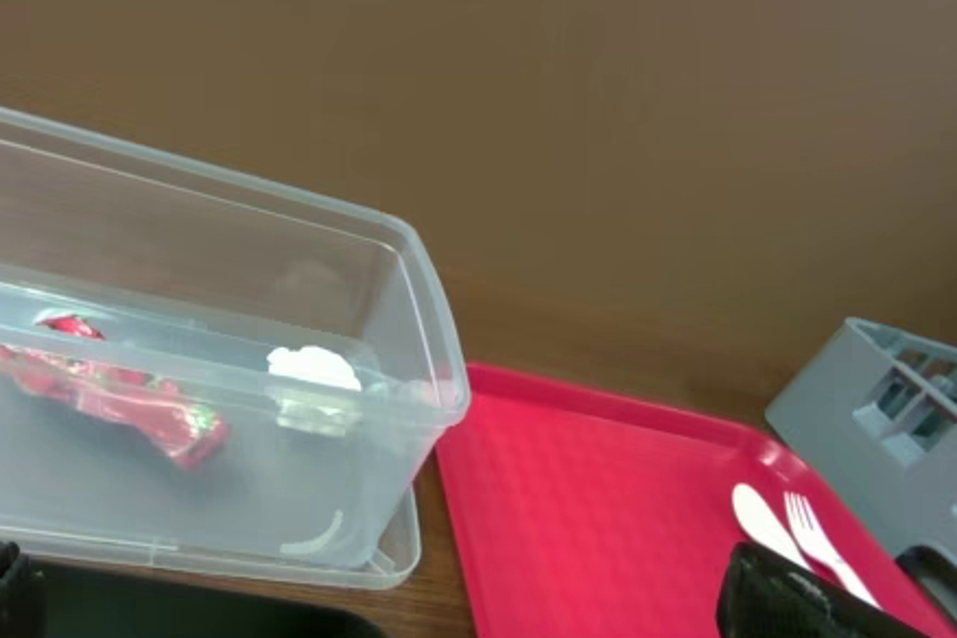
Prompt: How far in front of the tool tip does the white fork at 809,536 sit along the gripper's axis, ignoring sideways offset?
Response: 26.8 centimeters more.

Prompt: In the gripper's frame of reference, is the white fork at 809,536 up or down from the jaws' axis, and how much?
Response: You'd move 23.7 centimeters down.

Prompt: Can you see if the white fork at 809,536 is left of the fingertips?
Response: No

